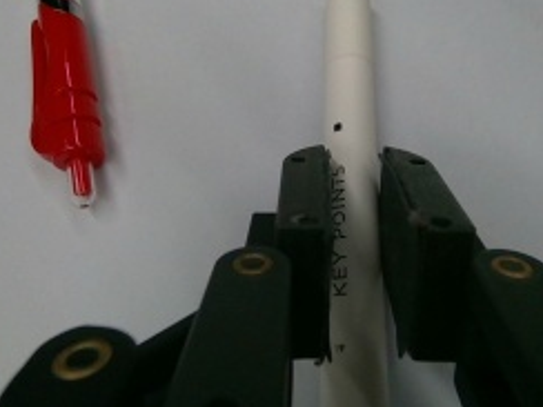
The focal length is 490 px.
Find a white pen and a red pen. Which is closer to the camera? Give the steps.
White pen: at (354, 394), depth ~ 7.7 cm
Red pen: at (67, 123), depth ~ 11.7 cm
Compare the depths: 7.7 < 11.7
Answer: white pen
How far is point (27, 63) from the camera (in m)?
0.135
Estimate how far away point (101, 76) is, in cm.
13.3
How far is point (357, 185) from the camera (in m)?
0.092
